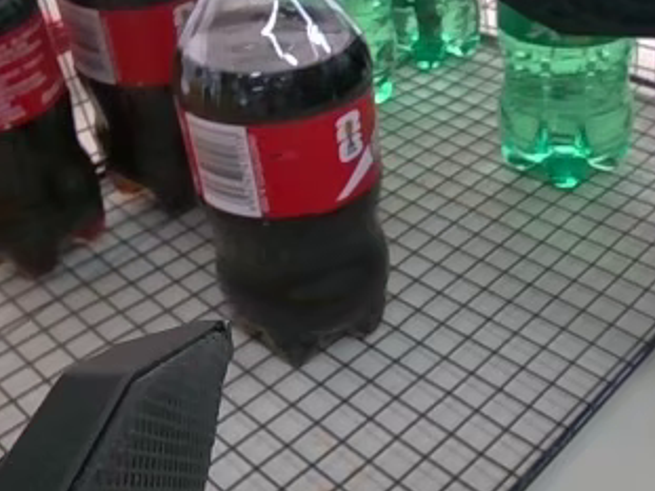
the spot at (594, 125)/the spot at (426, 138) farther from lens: spot at (426, 138)
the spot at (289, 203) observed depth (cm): 25.7
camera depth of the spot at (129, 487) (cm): 7.5
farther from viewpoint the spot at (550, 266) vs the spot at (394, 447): spot at (550, 266)
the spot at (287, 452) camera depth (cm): 26.8
